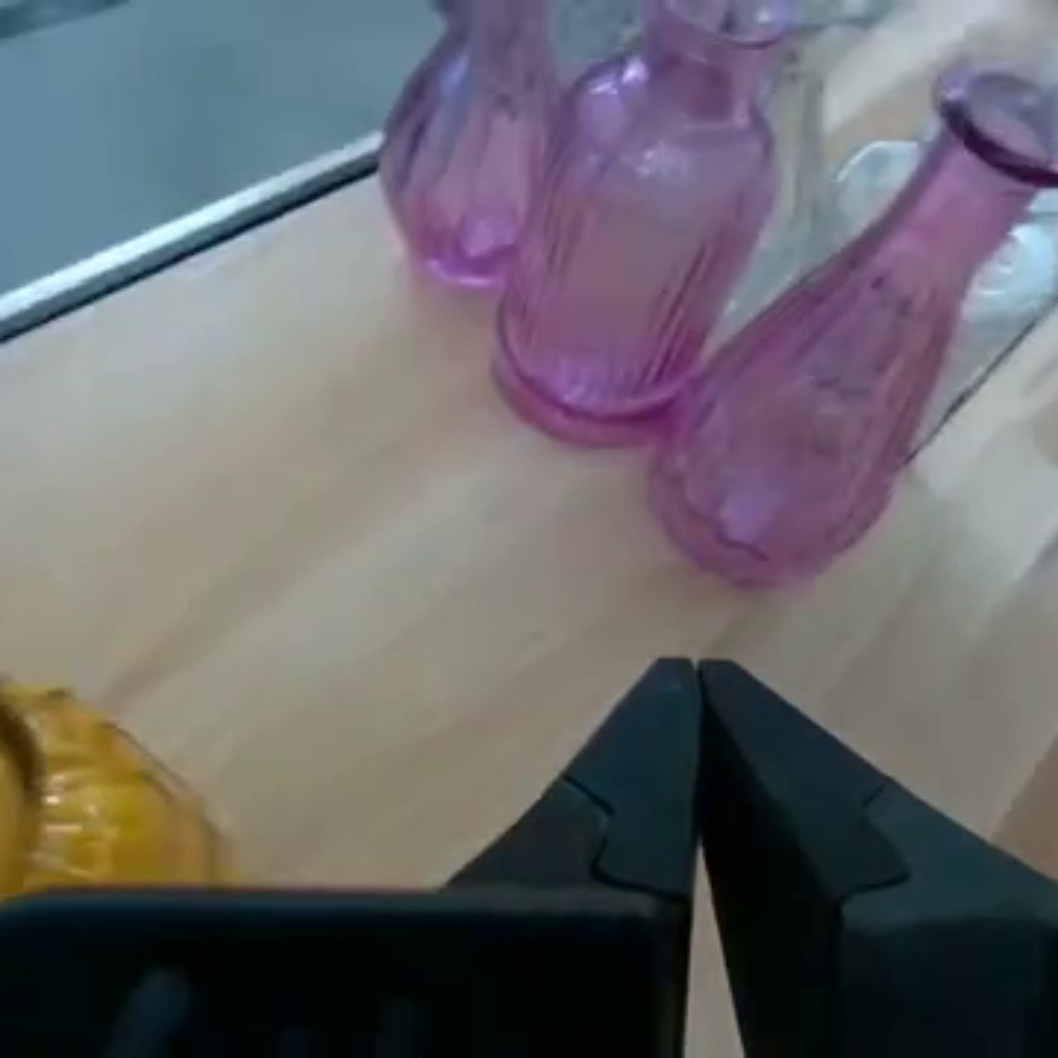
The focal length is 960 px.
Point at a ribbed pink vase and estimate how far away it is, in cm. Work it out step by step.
Position in the image: (783, 454)
Edges: (713, 568), (1018, 76)
Apparent span = sqrt((1018 - 713)**2 + (568 - 76)**2) = 579 px
Real span ~ 14.3 cm
Distance from the camera = focal length * real span / apparent span = 960 * 14.3 / 579 = 23.7 cm
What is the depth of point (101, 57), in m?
1.559
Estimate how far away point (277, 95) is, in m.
1.620
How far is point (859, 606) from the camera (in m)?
0.347
